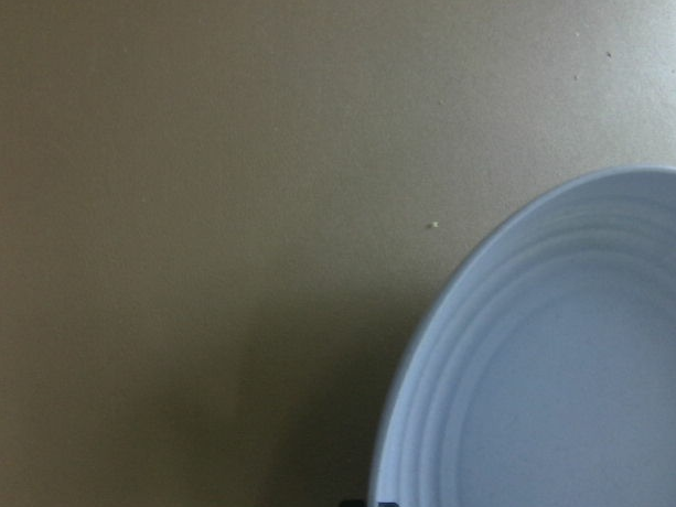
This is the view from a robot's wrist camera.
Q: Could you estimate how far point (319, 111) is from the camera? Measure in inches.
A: 7.5
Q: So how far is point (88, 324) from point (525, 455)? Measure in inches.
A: 6.3
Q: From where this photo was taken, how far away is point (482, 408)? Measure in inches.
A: 7.4
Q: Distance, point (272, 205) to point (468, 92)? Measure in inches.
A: 4.0
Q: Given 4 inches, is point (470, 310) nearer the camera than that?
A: No.
